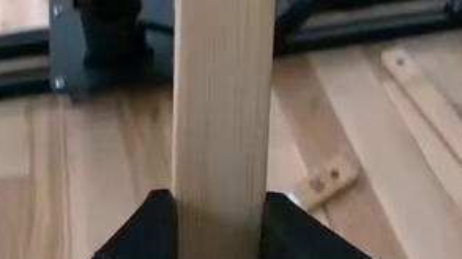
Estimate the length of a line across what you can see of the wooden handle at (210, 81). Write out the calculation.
Actual span ≈ 1.7 cm
Endpoints: (175, 80), (268, 83)
Span in pixels = √((268 − 175)² + (83 − 80)²) = 93 px
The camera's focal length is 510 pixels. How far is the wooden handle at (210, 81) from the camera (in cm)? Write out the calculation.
Distance from the camera = focal length × actual span ÷ span in pixels = 510 × 1.7 ÷ 93 = 9.3 cm
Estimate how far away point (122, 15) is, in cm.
43.0
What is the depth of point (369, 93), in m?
0.454
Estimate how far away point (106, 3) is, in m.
0.420
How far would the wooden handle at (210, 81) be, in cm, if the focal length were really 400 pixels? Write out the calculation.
Distance from the camera = focal length × actual span ÷ span in pixels = 400 × 1.7 ÷ 93 = 7.3 cm
